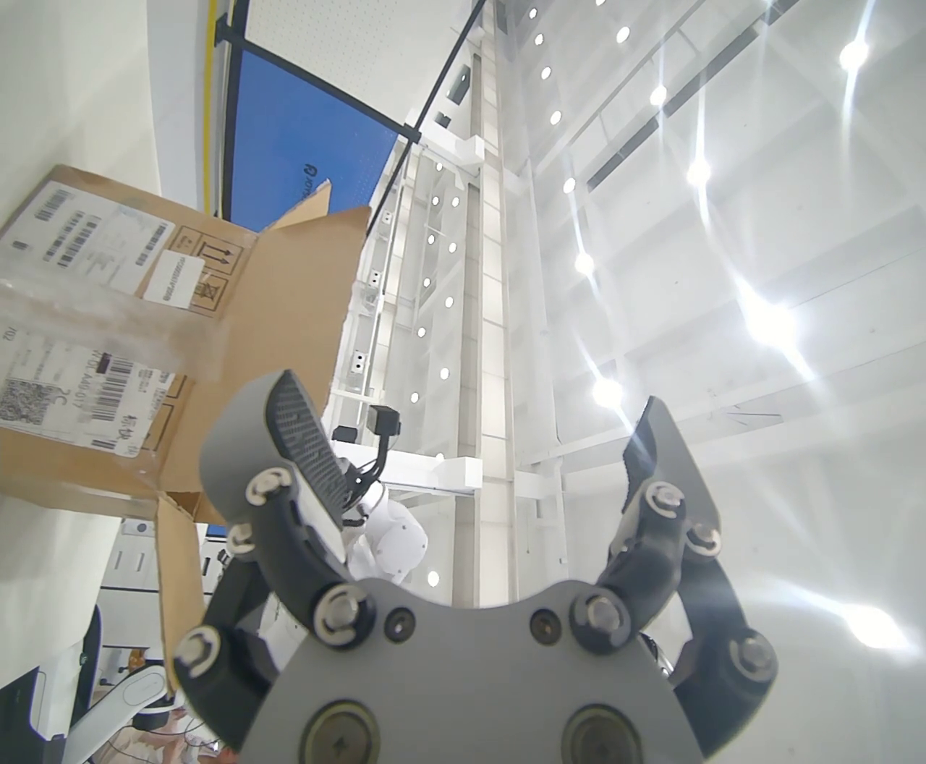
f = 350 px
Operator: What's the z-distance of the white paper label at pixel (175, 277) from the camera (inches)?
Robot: 9.9 in
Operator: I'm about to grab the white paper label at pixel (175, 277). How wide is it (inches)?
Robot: 1.2 in
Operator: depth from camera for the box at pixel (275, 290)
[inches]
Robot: 10.2 in
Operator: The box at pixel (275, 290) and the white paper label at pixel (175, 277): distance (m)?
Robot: 0.078 m
